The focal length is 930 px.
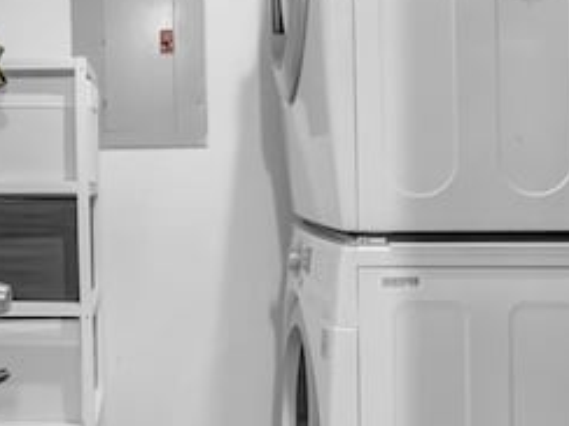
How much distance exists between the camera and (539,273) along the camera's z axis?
1721 mm

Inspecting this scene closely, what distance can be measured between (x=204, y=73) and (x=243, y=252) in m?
0.53

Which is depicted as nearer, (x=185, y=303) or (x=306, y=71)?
(x=306, y=71)

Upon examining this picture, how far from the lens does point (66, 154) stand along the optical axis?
85.5 inches

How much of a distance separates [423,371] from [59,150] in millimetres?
1008

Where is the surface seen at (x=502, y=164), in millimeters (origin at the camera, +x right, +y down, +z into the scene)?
(371, -85, 1717)

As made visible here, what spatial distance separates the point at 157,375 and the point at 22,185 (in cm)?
81

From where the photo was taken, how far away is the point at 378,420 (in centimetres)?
168

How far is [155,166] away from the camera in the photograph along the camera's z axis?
2.67 meters

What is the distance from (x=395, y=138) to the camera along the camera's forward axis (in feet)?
5.53

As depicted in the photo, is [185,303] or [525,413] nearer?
[525,413]

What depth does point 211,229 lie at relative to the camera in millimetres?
2687

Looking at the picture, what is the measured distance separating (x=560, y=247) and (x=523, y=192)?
0.38ft

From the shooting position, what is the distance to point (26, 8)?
2638 mm

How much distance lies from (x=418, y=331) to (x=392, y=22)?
1.78 feet

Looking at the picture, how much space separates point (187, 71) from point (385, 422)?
4.41 ft

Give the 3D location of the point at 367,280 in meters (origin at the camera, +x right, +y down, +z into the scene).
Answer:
(0.14, 0.12, 1.69)

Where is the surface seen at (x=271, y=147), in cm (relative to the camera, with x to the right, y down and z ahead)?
(-4, -19, 270)

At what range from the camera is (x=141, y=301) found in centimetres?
267

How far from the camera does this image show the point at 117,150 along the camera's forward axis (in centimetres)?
266

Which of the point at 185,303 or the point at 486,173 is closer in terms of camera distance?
the point at 486,173
